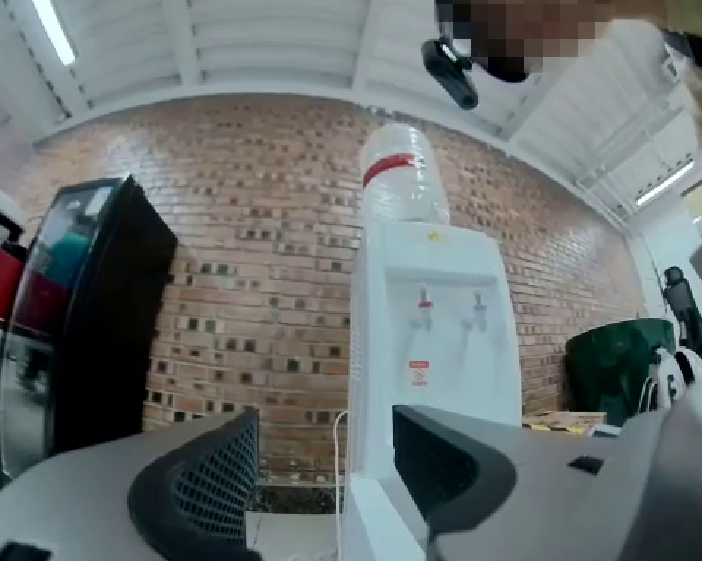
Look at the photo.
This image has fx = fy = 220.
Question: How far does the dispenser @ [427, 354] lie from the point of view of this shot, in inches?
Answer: 14.6 in

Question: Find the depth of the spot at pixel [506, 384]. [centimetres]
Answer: 34.5 cm

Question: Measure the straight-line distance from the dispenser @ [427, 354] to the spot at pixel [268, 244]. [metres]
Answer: 0.787 m

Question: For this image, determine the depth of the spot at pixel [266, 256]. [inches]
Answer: 35.1 in

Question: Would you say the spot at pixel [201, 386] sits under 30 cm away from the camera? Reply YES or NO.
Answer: NO

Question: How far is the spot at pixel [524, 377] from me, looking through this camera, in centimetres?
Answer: 96.3 cm

